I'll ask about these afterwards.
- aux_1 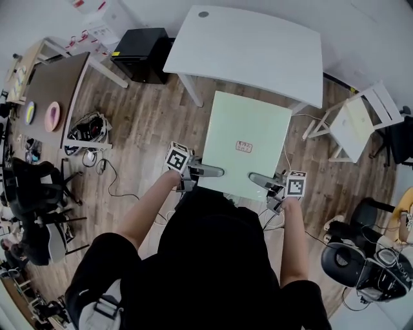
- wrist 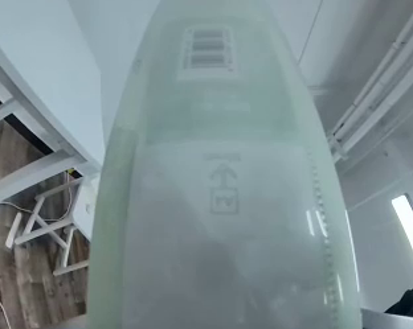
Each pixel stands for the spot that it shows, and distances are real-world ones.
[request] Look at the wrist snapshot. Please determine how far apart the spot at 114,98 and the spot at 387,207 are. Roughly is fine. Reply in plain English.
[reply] approx 10ft
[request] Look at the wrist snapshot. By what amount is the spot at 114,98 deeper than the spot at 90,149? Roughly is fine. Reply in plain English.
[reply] 2ft farther.
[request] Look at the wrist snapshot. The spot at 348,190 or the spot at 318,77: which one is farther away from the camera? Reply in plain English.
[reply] That's the spot at 348,190.
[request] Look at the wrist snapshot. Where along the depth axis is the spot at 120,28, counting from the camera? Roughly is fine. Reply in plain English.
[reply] It's roughly 3ft from the lens.
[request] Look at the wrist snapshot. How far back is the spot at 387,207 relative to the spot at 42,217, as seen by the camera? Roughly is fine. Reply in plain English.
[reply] About 2ft further away.
